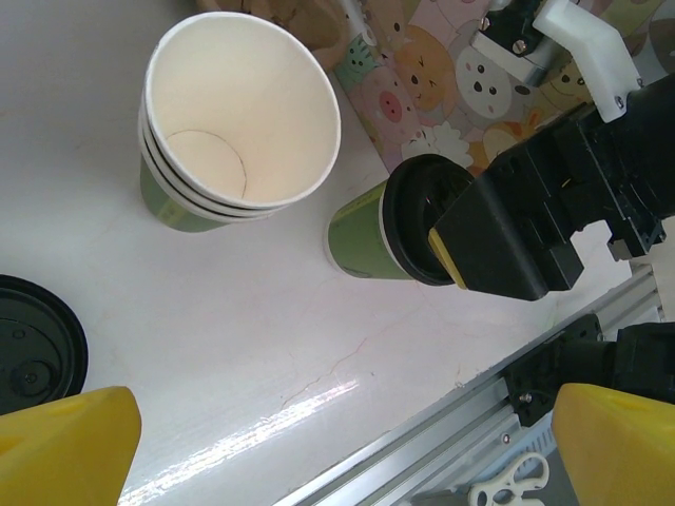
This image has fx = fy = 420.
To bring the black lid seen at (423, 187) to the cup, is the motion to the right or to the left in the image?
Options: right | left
left
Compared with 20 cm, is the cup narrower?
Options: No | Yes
Yes
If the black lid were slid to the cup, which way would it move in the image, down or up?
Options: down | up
up
